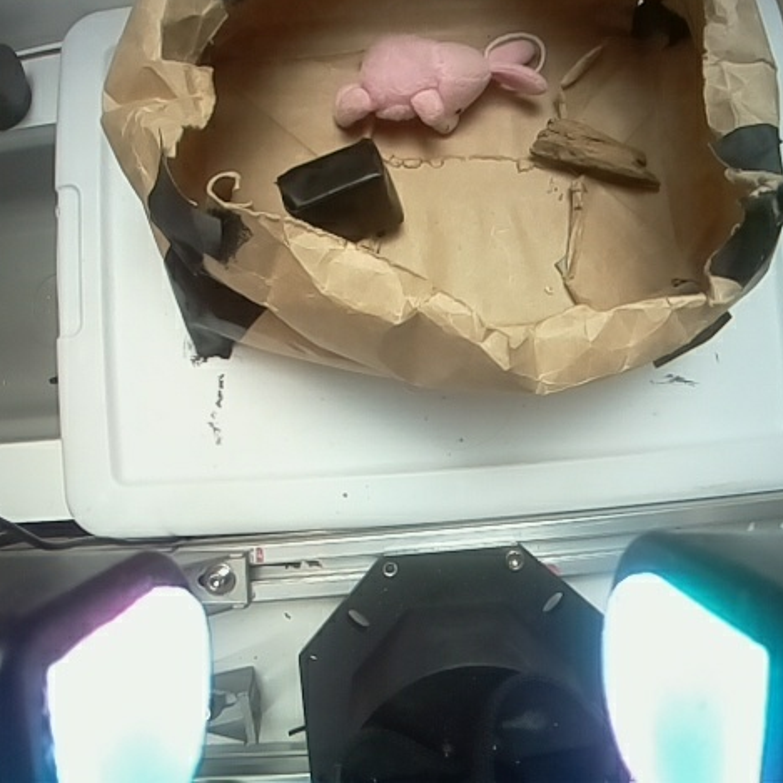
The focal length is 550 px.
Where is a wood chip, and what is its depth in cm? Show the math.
Location: (570, 144)
Opposite edges: (539, 134), (649, 169)
Span in pixels = √((649 − 539)² + (169 − 134)²) = 115 px
Physical span ≈ 6.0 cm
Depth = focal length × physical span ÷ span in pixels = 550 × 6.0 ÷ 115 = 28.7 cm
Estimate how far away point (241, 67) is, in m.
0.297
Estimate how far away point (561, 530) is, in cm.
28.3
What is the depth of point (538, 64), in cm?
28.9
